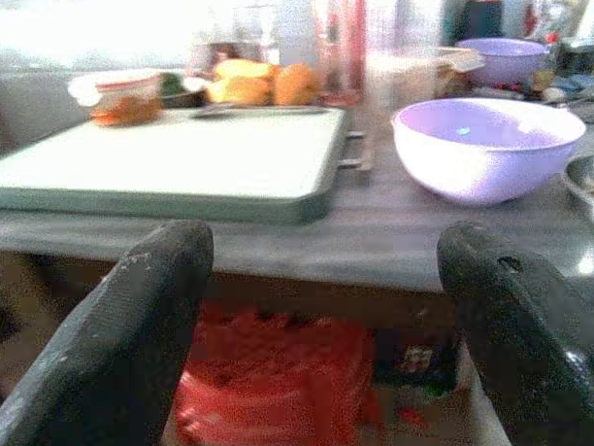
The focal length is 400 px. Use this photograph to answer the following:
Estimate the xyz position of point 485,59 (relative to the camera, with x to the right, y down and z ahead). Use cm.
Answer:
(30.1, -26.0, 61.9)

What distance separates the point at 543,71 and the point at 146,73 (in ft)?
1.940

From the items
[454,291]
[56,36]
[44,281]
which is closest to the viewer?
[454,291]

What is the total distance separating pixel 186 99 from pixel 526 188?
51.8 cm

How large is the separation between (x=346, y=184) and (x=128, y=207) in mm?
196

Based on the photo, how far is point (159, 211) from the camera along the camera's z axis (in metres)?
0.337

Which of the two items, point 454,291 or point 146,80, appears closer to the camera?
point 454,291

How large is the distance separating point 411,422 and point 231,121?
77.7 cm

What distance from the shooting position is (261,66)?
630 millimetres

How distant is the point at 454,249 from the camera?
91 millimetres

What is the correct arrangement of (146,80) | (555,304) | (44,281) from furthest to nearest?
(146,80) → (44,281) → (555,304)

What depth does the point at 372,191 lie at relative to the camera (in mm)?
356

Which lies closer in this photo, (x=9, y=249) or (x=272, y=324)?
(x=9, y=249)

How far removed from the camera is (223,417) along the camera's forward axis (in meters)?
0.513

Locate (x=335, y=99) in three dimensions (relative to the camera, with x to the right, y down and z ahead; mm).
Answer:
(61, -194, 619)

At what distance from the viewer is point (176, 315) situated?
7.5 cm

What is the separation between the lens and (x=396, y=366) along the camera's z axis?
0.958m

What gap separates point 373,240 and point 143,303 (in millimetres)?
243

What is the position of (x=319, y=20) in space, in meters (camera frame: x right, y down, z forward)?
(0.034, -0.296, 0.574)

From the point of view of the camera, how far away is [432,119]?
1.218 ft

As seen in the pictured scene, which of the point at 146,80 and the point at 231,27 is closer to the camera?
the point at 146,80

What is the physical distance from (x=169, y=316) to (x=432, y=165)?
0.863ft

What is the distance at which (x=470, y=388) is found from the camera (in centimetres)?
89.7
